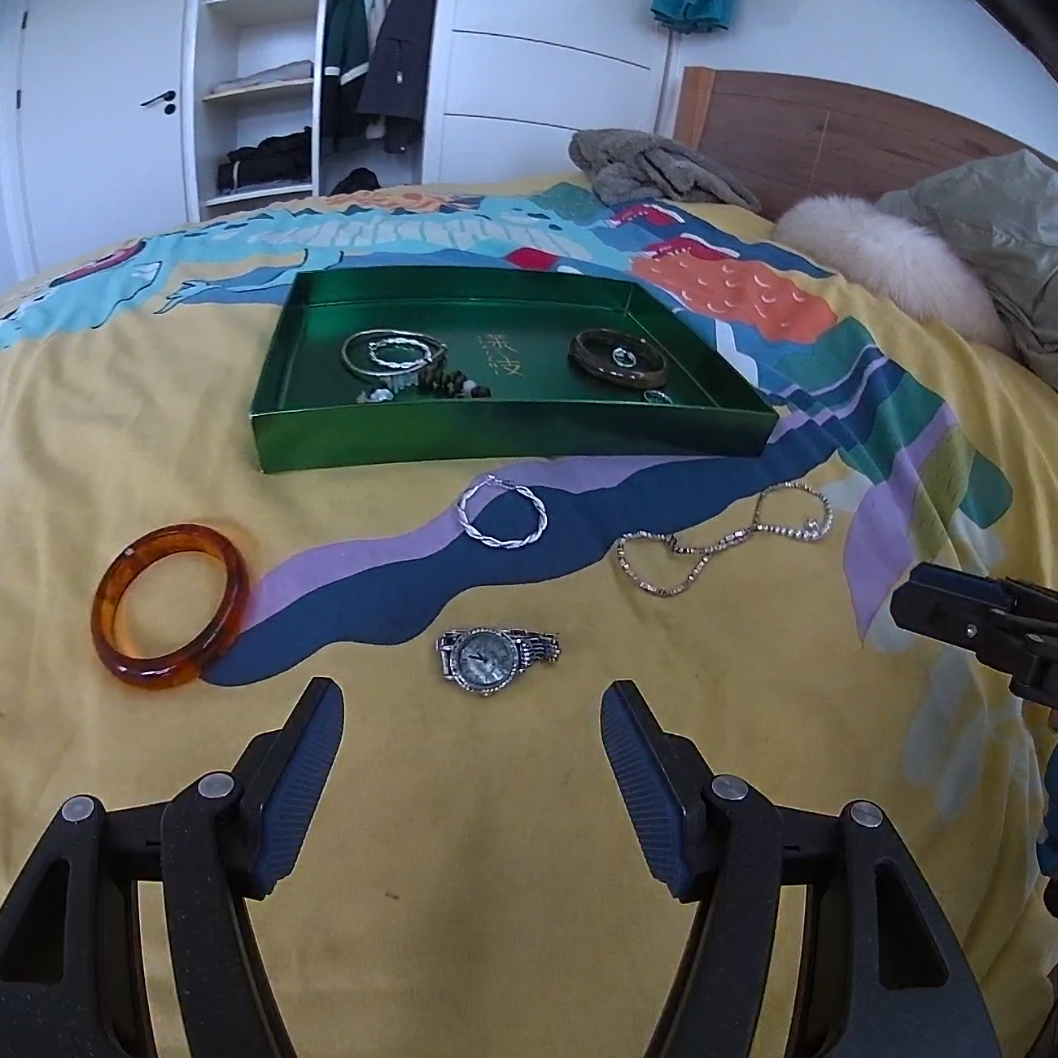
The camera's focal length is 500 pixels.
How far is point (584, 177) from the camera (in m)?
0.852
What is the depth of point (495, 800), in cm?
14.5
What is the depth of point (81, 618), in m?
0.168
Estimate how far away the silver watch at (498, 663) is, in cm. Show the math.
Real span ≈ 2.2 cm
Opposite edges: (498, 629), (498, 690)
Span in the image = 690 − 629 = 61 px
Depth = focal length × real span ÷ span in the image = 500 × 2.2 ÷ 61 = 18.0 cm
